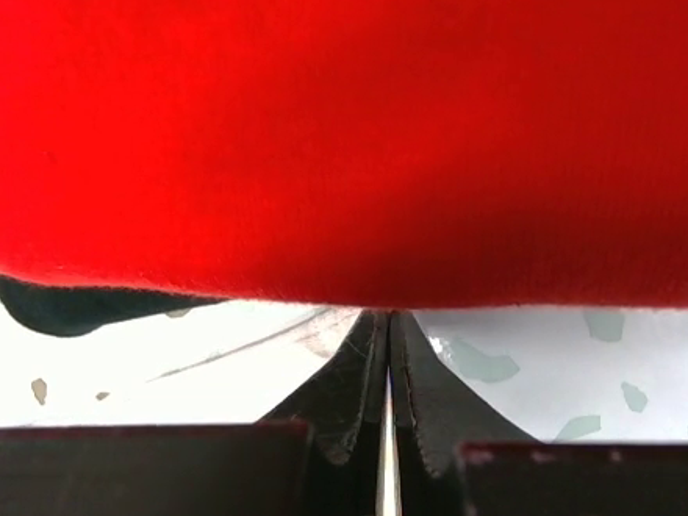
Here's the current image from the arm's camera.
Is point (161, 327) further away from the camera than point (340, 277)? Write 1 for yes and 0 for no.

1

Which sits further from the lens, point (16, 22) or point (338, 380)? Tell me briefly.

Point (338, 380).

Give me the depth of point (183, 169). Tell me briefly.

Estimated at 0.065m.

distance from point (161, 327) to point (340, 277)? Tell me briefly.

About 0.126m, straight-line.

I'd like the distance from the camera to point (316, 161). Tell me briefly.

Estimated at 0.059m.

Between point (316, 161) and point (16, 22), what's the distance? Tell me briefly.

roughly 0.035m

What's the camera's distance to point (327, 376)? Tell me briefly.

Its depth is about 0.100m.

